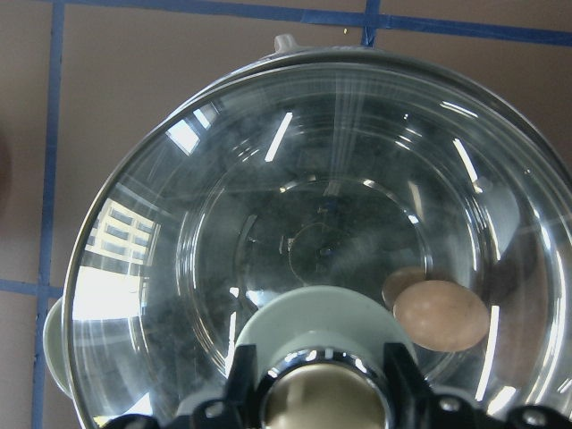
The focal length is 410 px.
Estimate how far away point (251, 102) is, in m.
0.197
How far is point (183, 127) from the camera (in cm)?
19.3
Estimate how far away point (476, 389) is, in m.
0.240
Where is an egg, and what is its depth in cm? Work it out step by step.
Position in the image: (441, 315)
Opposite edges: (441, 281), (441, 351)
Apparent size = 351 - 281 = 70 px
Actual size: about 4.2 cm
Depth = focal length * actual size / apparent size = 410 * 4.2 / 70 = 24.6 cm
